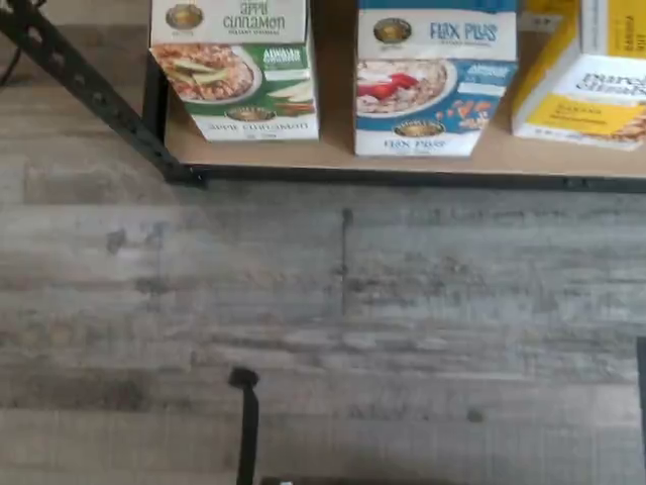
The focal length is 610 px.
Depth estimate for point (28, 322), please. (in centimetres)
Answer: That's 74.7 centimetres.
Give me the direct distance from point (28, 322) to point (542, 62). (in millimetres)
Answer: Just about 648 millimetres.
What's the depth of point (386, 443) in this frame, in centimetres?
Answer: It's 70.8 centimetres away.
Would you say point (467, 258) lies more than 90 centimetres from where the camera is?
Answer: no
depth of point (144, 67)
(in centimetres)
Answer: That's 79.2 centimetres.
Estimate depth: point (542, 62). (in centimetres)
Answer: The depth is 57.5 centimetres.
